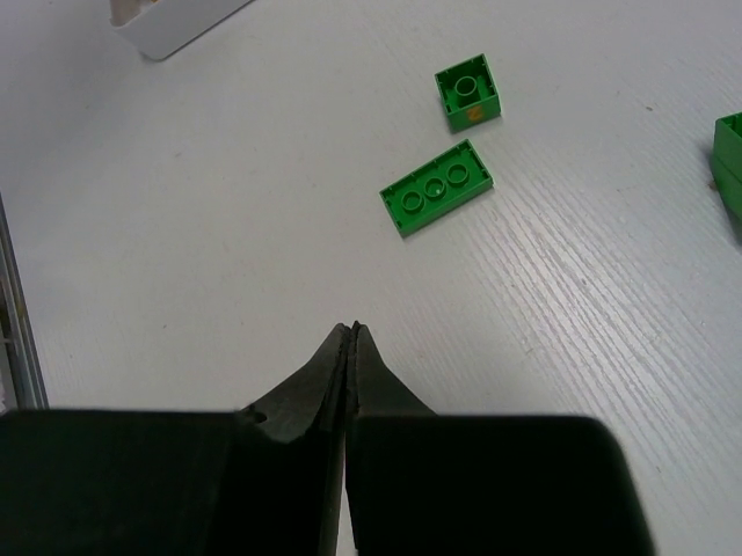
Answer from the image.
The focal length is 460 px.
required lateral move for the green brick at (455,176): right
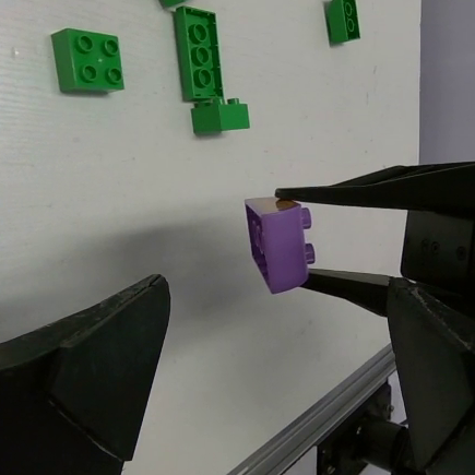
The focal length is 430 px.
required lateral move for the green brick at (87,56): left
